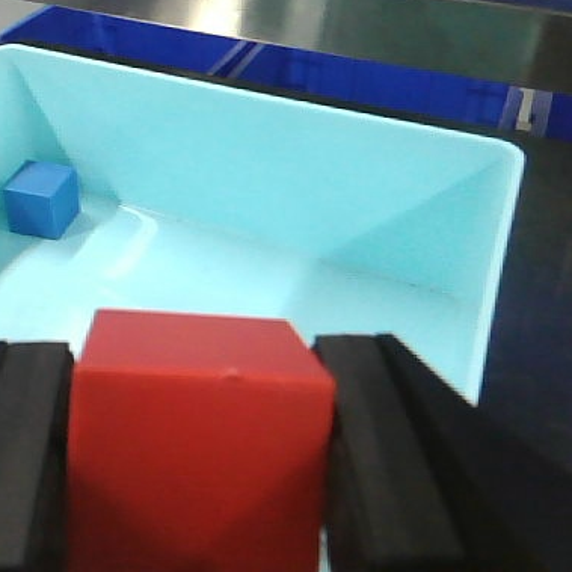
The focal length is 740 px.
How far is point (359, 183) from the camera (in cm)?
41.5
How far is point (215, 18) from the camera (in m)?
0.63
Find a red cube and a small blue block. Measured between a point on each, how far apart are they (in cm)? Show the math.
Red cube: at (201, 429), depth: about 9.4 cm
Small blue block: at (39, 196), depth: about 45.4 cm
Difference across the image: about 9.5 cm
Depth difference = 45.4 - 9.4 = 36.0 cm
Straight-line distance = sqrt(difference across the image^2 + depth difference^2) = sqrt(9.5^2 + 36.0^2) = 37.2 cm
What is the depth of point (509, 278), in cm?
44.6
